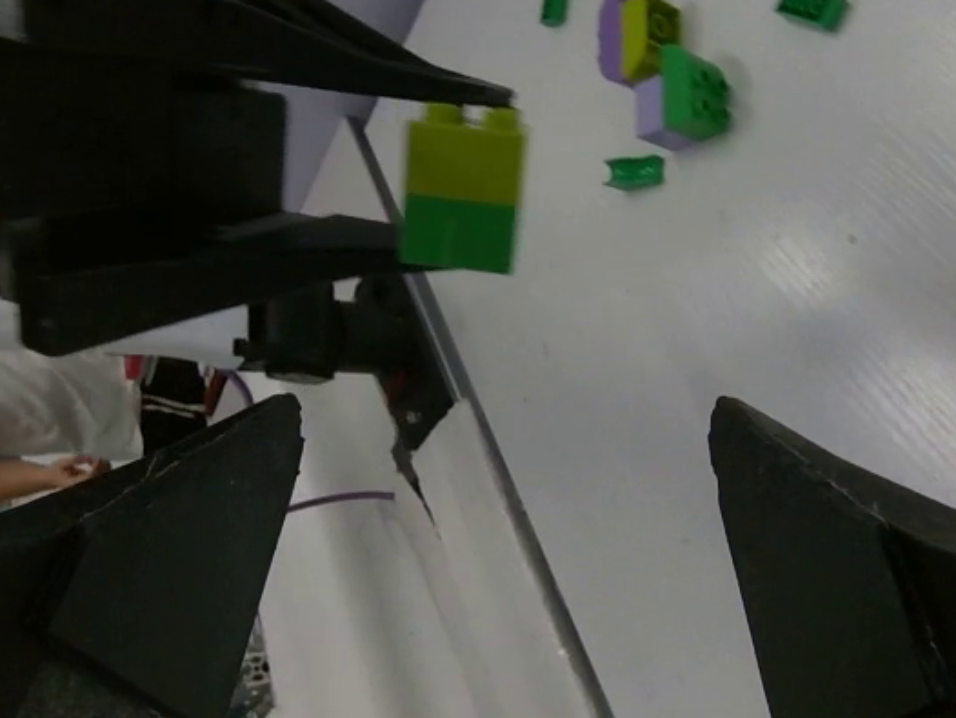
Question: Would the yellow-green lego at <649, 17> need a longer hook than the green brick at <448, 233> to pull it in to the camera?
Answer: yes

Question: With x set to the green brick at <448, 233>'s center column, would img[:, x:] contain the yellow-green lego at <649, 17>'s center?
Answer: yes

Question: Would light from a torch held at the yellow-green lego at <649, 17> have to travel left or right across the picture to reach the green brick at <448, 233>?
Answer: left

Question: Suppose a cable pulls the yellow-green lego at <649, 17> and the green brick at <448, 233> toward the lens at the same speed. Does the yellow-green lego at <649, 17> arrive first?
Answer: no

